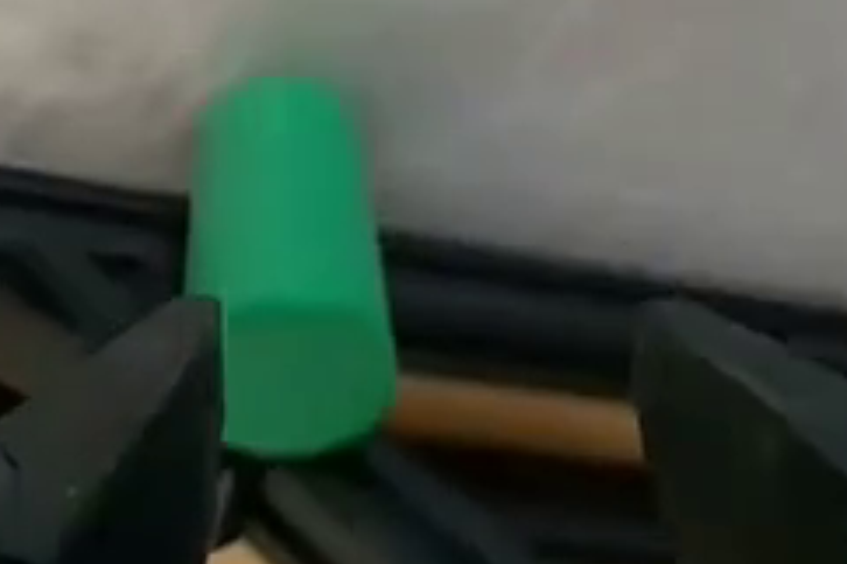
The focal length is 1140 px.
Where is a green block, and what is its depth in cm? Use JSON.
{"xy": [288, 267], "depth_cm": 15.7}
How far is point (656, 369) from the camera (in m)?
0.097
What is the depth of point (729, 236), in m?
0.231
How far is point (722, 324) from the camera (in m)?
0.096
